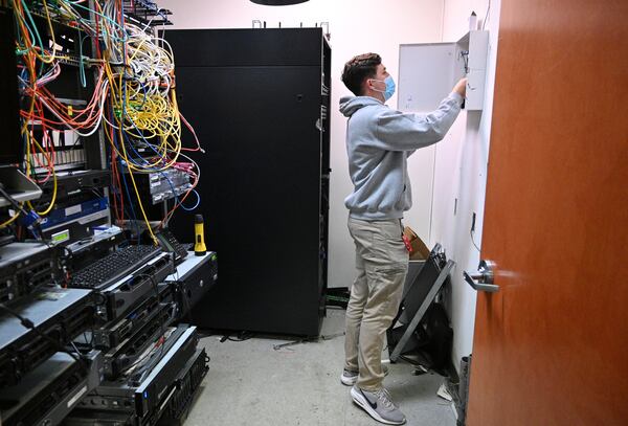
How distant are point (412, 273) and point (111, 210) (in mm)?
1823

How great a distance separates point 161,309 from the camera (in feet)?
5.65

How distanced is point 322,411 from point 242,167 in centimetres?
141

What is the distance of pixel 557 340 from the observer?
32.6 inches

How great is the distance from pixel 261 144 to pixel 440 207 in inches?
50.5

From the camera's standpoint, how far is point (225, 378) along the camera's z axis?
7.60 ft

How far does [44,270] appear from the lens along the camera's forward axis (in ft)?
3.43

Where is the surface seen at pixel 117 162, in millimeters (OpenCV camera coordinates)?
(-774, -198, 1699)

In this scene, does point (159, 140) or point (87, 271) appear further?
point (159, 140)

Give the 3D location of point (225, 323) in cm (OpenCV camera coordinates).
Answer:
(-56, 71, 275)

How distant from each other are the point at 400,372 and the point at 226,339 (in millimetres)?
1092

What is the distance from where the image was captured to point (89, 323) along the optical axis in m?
1.16

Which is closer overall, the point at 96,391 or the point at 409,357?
the point at 96,391

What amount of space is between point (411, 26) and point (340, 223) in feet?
4.94

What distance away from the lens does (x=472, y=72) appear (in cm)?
189

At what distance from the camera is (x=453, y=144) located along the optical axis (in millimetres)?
2561

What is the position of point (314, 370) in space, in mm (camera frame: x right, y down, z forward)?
(3, 877, 2406)

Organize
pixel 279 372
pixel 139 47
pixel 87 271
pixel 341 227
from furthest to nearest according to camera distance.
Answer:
pixel 341 227 → pixel 279 372 → pixel 139 47 → pixel 87 271

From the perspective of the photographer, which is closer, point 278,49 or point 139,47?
point 139,47

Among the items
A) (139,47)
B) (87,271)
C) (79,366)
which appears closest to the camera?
(79,366)

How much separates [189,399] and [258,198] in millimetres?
1148

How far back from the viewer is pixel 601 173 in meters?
0.71

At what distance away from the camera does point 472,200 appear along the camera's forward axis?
6.80ft
